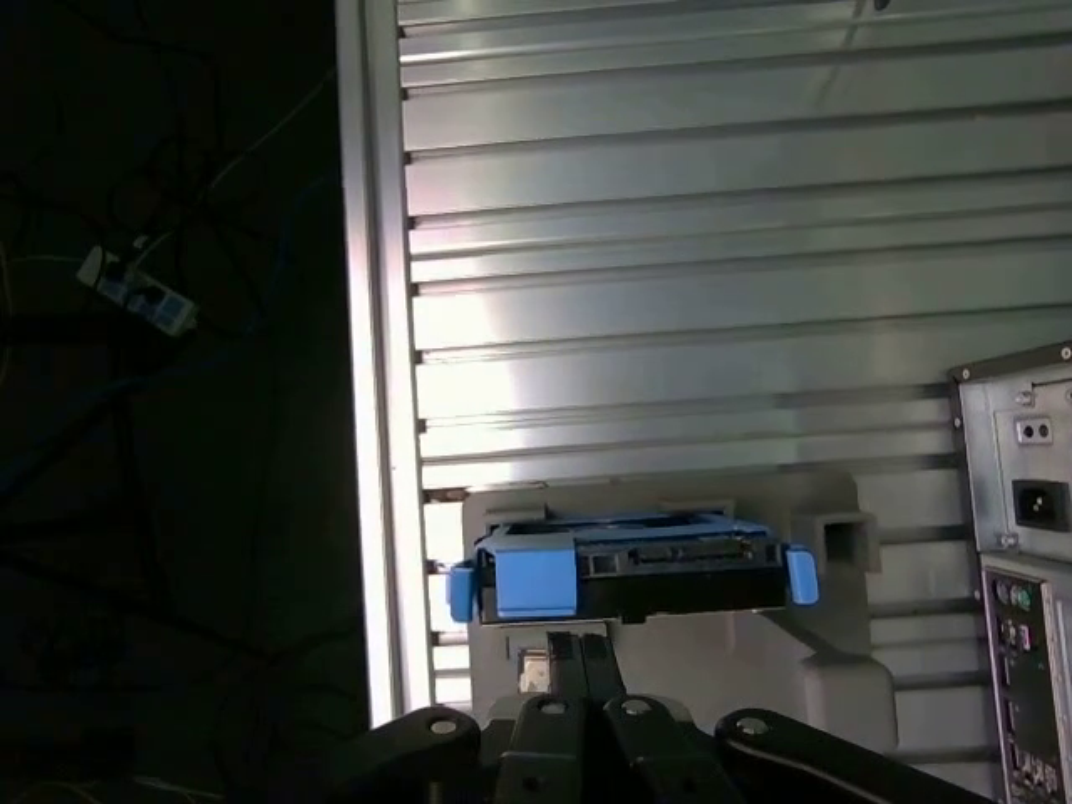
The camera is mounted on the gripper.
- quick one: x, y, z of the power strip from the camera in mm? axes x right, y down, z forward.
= (-748, -225, 1230)
